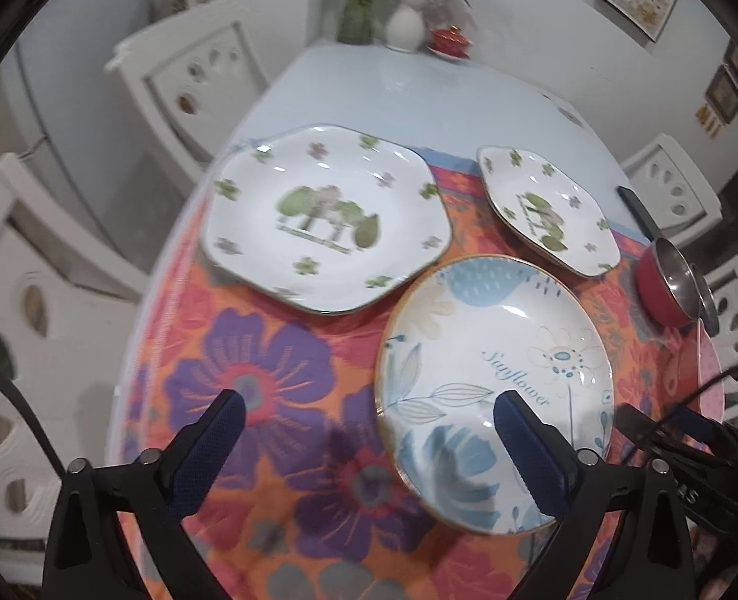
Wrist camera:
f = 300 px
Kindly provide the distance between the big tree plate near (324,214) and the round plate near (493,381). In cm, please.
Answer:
18.4 cm.
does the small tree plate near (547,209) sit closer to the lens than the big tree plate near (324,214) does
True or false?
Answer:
False.
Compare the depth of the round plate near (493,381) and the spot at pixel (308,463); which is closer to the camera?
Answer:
The spot at pixel (308,463).
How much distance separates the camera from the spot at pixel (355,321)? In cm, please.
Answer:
20.6 cm.
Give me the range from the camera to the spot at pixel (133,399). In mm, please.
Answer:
154 mm.
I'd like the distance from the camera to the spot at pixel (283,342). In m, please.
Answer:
0.192 m.
